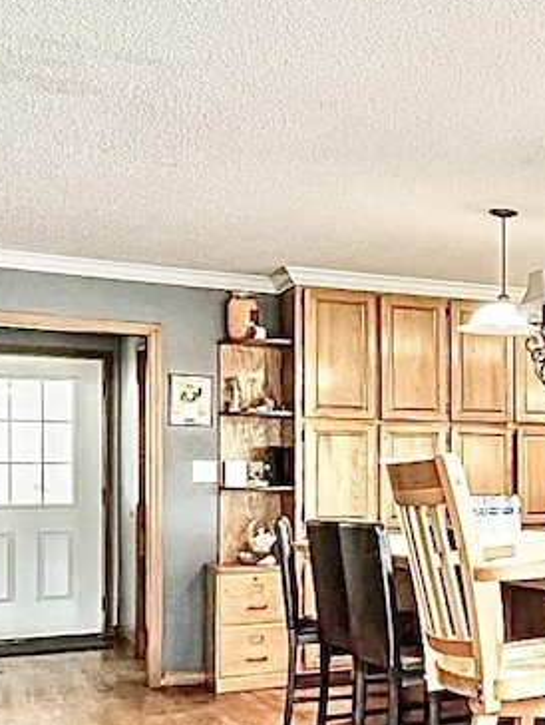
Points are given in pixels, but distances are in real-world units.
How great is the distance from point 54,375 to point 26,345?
1.23 ft

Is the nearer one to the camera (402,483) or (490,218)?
(402,483)

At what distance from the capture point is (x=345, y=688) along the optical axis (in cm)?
508

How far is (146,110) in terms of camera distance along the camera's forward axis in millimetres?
3200

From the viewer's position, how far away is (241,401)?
18.8ft

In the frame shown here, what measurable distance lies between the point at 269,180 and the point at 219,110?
779 millimetres

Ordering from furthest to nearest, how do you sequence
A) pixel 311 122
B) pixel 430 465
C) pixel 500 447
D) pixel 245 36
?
1. pixel 500 447
2. pixel 311 122
3. pixel 245 36
4. pixel 430 465

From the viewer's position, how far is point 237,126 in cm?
336

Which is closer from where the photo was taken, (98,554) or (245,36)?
(245,36)

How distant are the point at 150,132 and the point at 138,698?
3067mm

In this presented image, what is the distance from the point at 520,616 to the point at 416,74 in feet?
6.22

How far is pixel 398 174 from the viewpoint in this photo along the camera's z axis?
390 centimetres

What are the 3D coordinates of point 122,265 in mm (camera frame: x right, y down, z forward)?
(-860, -535, 5460)

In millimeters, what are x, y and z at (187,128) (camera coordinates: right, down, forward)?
(-296, -793, 3373)

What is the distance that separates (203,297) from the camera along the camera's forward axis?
5.74 meters

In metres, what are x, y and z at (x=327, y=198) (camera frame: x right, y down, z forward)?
(0.23, -0.70, 4.24)

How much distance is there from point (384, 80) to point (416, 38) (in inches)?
11.3

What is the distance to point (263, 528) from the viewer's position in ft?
18.8

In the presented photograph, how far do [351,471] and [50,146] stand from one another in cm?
284

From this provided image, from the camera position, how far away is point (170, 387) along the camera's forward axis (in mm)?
5584

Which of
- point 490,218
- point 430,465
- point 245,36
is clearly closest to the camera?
point 430,465

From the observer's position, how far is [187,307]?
5.69 m

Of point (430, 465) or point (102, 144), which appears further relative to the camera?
point (102, 144)
